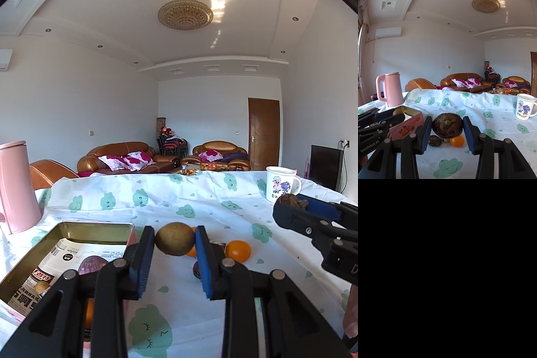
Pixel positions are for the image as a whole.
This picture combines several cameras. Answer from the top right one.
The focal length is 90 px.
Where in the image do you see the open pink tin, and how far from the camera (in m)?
[411, 124], 0.258 m

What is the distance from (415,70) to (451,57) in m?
1.474

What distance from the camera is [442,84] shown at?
2.906 m

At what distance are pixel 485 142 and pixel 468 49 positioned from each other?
164.00 inches

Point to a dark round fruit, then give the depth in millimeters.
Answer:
[434, 140], 194 millimeters

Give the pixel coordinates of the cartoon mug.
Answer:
(524, 107)

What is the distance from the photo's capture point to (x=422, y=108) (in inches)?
18.00

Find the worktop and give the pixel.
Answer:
(516,148)

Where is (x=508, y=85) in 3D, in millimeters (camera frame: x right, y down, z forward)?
(2360, -210, 2854)

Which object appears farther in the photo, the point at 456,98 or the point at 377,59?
the point at 377,59

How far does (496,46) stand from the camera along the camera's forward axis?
12.222ft

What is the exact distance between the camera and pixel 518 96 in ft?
0.933

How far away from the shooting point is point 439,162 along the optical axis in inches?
5.70

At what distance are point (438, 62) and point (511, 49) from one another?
11.694 ft

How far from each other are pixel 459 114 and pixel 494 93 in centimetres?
179.5

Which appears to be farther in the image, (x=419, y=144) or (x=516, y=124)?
(x=516, y=124)

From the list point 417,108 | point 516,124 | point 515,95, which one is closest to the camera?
point 516,124

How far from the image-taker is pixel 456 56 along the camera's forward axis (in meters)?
3.299

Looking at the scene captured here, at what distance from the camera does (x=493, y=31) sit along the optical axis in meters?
2.856

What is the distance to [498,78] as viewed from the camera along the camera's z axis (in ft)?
12.472

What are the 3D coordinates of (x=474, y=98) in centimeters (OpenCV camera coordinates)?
(14.6, 4.8, 45.1)
